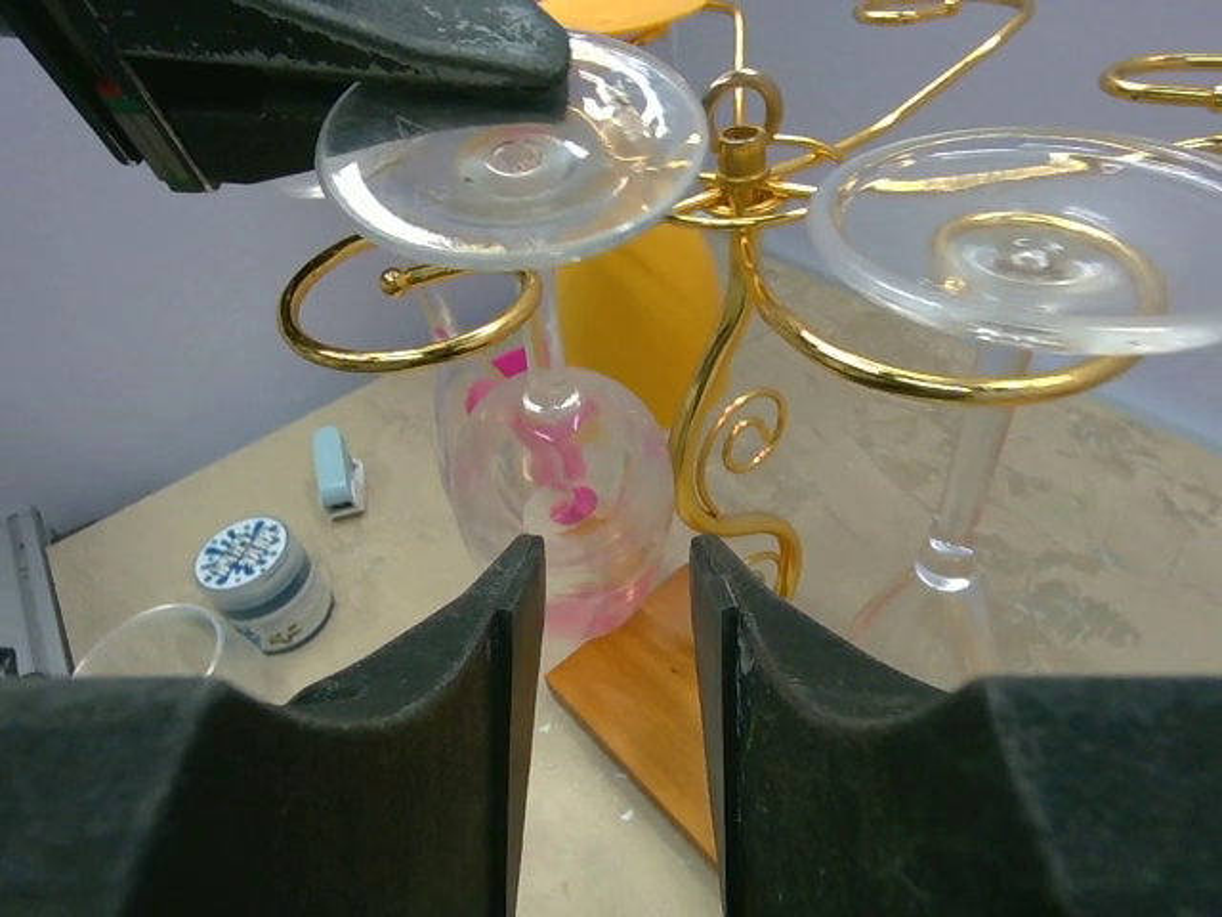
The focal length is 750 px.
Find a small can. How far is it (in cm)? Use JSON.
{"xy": [256, 572], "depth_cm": 46.1}
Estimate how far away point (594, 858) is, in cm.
38.2
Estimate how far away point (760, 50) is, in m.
0.71
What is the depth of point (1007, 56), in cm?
53.5
